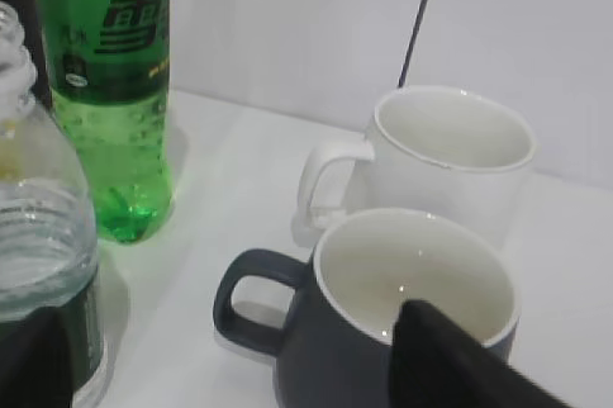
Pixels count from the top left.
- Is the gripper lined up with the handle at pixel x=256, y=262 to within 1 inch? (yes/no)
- no
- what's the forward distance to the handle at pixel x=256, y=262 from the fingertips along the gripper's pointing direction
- about 5.1 inches
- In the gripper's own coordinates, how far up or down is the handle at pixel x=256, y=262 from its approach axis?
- down: 1.9 inches
